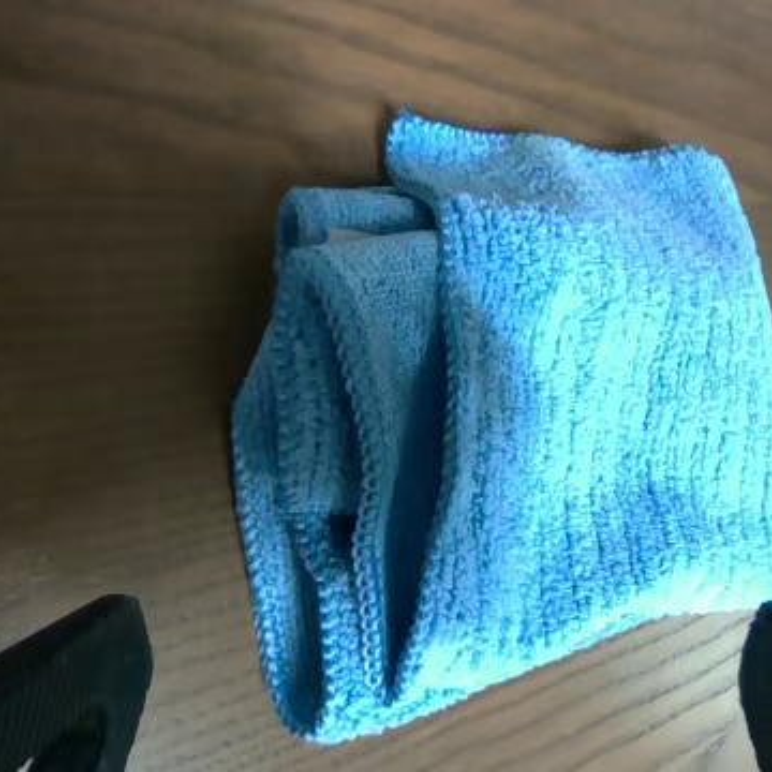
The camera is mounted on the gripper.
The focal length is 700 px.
Determine whether the blue cloth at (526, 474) is within 0.067 m of the end-effector fingertips. Answer: Yep.
